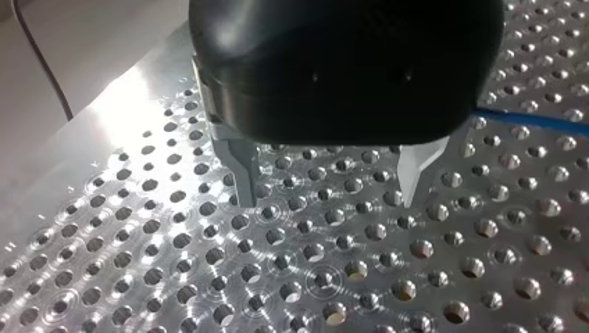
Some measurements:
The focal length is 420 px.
Is it more than 90 millimeters from the camera to point 92,199?
A) No
B) Yes
B
Work out how far point 4,146 is from the camera's viewpoint.
A) 278 millimeters
B) 405 millimeters
C) 591 millimeters
A
Tell me if point 166,221 is nearer to the camera than 400 millimeters.
A) No
B) Yes
B
Point 156,70 — depth?
A) 298 millimeters
B) 591 millimeters
C) 1175 millimeters
D) 2335 millimeters
A
What's the distance to point 281,167 from the camera position?
A) 152 millimeters
B) 320 millimeters
C) 220 millimeters
C
